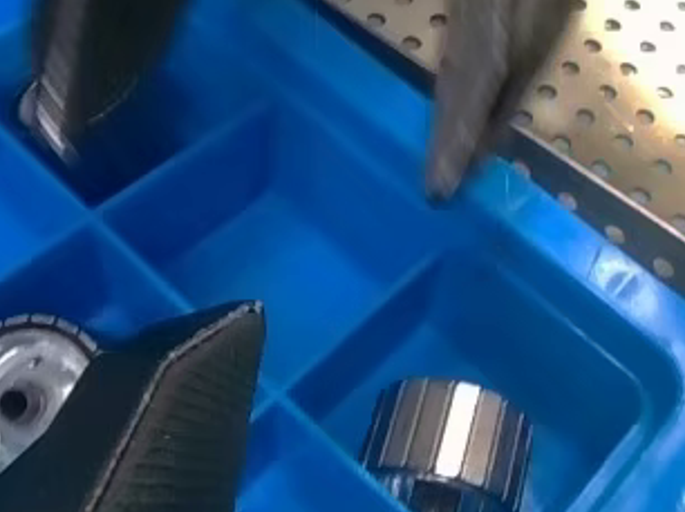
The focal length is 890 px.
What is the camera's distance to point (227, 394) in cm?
9.2

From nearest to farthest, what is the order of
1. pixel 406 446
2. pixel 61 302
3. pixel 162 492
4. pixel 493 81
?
pixel 162 492 → pixel 493 81 → pixel 406 446 → pixel 61 302

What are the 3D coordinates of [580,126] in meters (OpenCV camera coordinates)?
(0.075, -0.041, 0.269)

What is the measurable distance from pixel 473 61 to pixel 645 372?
0.086 meters

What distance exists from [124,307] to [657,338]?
120mm

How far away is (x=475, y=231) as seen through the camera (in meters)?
0.187

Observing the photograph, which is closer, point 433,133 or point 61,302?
point 433,133

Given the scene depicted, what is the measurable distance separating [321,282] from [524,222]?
62 millimetres

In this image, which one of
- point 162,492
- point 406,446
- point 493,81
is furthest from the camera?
point 406,446

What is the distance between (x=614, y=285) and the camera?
0.172 metres

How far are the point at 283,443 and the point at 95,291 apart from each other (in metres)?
0.057

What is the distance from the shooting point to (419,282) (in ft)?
0.649

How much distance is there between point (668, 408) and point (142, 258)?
0.124 m

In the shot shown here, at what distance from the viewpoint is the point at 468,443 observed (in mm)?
174

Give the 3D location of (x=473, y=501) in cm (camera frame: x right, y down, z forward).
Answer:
(2.7, 5.1, 17.9)

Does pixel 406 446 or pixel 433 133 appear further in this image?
pixel 406 446

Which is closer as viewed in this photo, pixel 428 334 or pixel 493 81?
pixel 493 81

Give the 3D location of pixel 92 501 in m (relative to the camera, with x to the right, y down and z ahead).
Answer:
(-0.018, 0.018, 0.066)

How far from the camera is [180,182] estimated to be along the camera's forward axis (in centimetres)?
21.1

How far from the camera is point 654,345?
167mm

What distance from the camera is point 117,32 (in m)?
0.151

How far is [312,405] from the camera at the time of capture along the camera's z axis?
19.4 cm

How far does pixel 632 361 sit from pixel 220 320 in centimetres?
10.9
